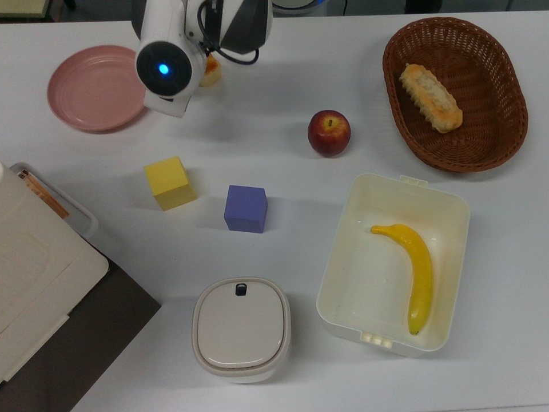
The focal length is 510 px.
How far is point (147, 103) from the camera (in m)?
0.809
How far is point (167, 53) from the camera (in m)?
0.646
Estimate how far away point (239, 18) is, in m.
0.678
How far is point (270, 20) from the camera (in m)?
0.707
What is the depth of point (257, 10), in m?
0.679
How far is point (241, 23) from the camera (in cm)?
68.1
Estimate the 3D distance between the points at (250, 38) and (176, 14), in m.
0.098
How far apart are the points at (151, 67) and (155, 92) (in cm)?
3.4
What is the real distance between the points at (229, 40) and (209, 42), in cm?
3.1
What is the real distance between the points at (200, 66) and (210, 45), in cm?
21.0
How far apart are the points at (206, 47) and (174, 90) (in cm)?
24.8
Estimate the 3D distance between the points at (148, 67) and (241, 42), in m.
0.130
